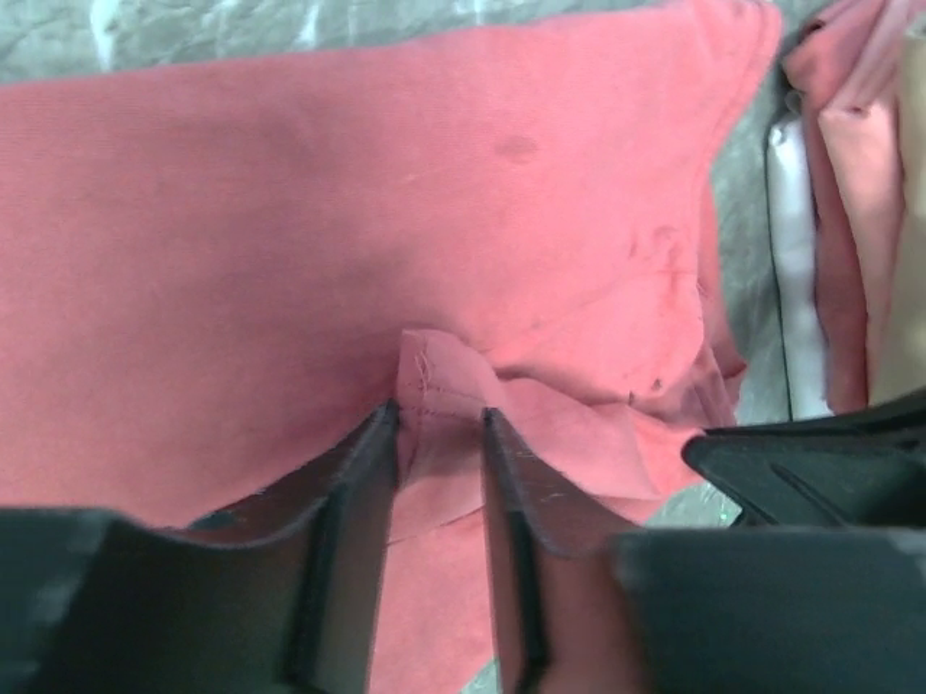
The lateral shift required before the jaws line up with the red cloth at 468,213 is 0.7 cm right.
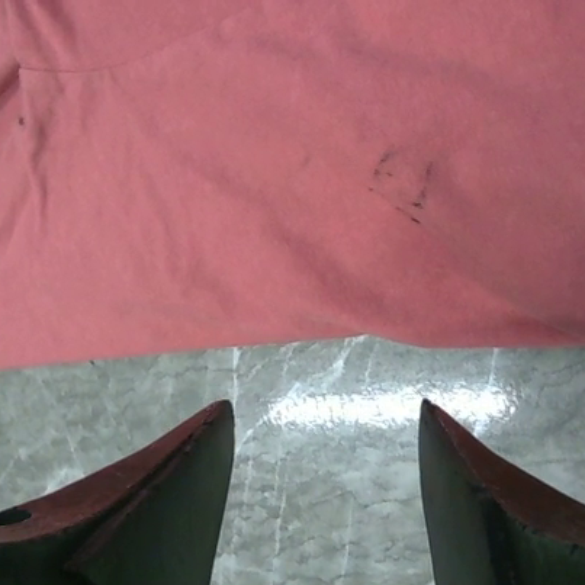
The lateral shift required before the jaws line up with the red cloth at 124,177 is 9.1 cm left.
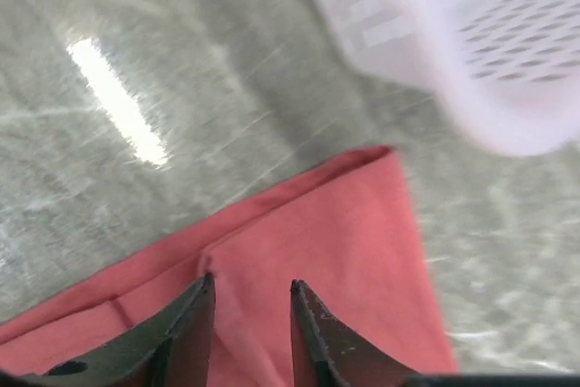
The lateral shift required before the jaws line up with the red cloth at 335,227 is 3.9 cm right.
